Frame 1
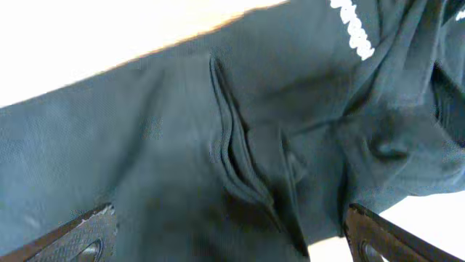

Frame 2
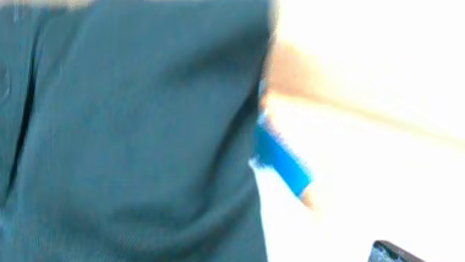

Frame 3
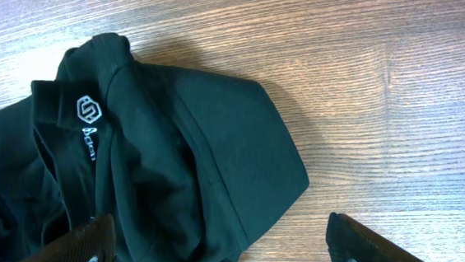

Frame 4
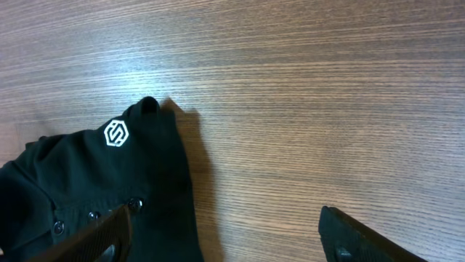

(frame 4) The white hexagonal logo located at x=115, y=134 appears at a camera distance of 8.3 inches.
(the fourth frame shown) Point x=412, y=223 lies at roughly 7.2 inches from the camera.
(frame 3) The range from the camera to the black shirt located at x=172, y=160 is 7.5 inches.
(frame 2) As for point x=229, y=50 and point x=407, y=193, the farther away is point x=407, y=193.
